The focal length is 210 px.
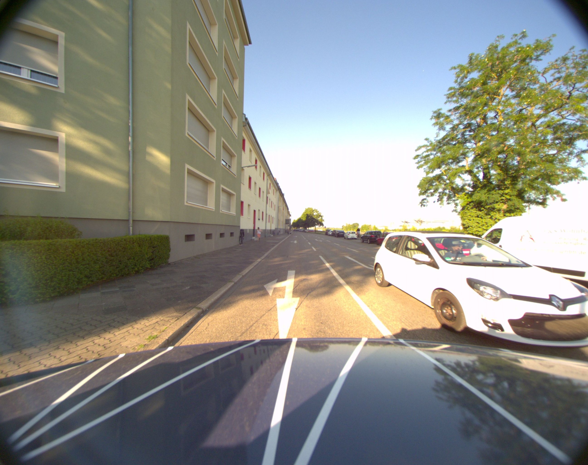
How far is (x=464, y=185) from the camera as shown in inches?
780

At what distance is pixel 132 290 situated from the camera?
5.16 m

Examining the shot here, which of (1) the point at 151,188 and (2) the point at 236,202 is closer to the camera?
(1) the point at 151,188

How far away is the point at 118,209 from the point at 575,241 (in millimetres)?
14503

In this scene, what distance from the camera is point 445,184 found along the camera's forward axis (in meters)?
19.7

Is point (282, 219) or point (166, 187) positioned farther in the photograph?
point (282, 219)

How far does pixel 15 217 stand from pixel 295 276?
799 cm

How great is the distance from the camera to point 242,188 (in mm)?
18718

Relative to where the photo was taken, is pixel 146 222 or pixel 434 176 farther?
pixel 434 176

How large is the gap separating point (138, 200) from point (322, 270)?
7.09m

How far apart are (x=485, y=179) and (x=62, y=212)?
25386 mm

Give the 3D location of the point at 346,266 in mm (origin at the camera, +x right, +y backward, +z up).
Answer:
(2260, -9128, -1409)

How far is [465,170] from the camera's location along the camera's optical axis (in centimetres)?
1672

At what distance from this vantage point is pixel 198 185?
10503 millimetres

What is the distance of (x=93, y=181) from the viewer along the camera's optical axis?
6.44 metres

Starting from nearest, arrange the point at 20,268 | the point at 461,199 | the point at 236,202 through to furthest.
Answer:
1. the point at 20,268
2. the point at 236,202
3. the point at 461,199

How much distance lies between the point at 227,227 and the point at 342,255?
26.1 feet

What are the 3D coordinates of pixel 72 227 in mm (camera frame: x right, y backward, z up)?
(-6717, -6214, 216)

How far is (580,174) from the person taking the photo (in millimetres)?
13438

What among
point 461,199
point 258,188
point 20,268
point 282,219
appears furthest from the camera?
point 282,219

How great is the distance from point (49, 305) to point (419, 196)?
80.7 feet

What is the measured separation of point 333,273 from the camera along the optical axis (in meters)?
7.55

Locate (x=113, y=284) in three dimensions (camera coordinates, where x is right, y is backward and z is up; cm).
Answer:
(-486, -553, -132)
